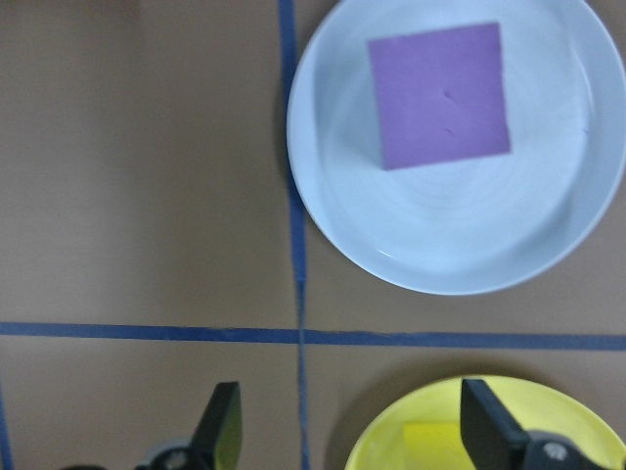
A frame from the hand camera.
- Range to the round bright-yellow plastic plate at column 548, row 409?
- about 293 mm
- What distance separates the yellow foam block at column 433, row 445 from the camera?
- about 304 mm
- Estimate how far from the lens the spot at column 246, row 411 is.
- about 323 mm
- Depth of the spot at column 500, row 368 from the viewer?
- about 296 mm
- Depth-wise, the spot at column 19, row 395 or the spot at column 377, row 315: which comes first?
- the spot at column 377, row 315
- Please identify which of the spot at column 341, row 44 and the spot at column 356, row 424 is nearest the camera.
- the spot at column 341, row 44
